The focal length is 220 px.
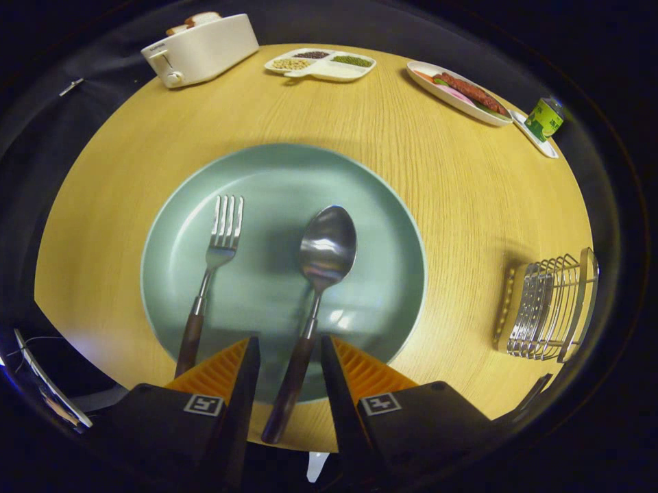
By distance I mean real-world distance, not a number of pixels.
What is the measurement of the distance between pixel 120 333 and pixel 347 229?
235 mm

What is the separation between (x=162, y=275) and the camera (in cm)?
13.6

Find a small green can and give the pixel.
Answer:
(545, 118)

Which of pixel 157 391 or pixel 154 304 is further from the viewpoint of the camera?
pixel 154 304

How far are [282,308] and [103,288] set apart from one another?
199 mm

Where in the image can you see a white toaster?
(202, 51)

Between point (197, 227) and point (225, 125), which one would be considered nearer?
point (197, 227)

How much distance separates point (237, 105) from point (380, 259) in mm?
266

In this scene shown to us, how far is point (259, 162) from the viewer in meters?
0.157

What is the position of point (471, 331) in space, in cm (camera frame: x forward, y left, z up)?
(14.8, -12.3, -7.7)

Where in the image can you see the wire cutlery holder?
(548,308)

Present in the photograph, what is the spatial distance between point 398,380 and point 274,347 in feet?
0.290

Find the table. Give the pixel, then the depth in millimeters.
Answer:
[432, 158], 192 millimeters

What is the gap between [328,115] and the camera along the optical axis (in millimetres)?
204

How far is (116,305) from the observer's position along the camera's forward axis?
13.6 centimetres

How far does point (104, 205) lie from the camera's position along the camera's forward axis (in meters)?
0.165

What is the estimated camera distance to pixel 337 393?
8.3cm

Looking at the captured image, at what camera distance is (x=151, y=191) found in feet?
0.561

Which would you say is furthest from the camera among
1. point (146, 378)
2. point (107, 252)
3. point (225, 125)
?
point (225, 125)

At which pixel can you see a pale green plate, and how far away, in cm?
(384, 226), 15.7 cm

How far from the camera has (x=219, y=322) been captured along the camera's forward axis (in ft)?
0.454

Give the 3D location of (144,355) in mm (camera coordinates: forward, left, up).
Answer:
(126, 161, -113)

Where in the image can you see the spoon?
(319,285)
